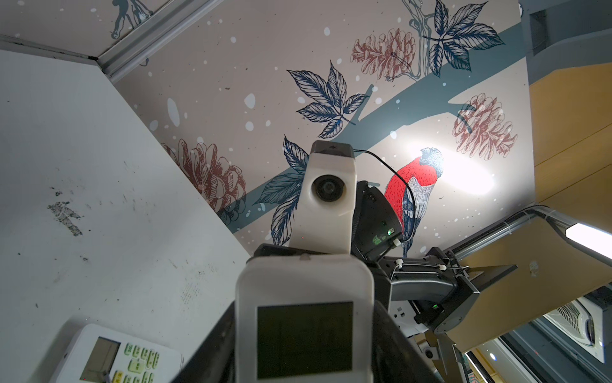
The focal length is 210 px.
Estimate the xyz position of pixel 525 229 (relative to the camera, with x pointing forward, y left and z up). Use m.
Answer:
(0.872, -0.897, -0.163)

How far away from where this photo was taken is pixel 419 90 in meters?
0.598

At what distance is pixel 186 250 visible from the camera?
427 mm

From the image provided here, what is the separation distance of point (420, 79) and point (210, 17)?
556mm

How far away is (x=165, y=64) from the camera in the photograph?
0.535 metres

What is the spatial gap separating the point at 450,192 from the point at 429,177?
102mm

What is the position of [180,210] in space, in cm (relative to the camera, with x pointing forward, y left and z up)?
(47.0, 27.1, -4.8)

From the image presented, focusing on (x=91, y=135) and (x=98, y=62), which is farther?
(x=98, y=62)

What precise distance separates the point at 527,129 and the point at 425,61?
1.357 ft

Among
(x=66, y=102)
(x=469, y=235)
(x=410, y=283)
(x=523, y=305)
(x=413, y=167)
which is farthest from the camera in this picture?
(x=523, y=305)

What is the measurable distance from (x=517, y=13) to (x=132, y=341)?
999mm

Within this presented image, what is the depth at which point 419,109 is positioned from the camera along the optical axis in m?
0.617

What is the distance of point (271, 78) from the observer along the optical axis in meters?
0.561

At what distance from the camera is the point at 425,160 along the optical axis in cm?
67.5

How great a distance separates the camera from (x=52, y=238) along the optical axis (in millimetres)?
248

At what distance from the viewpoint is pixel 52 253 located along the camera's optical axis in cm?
24.2

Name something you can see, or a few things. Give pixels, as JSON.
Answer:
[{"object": "held remote", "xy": [304, 318]}]
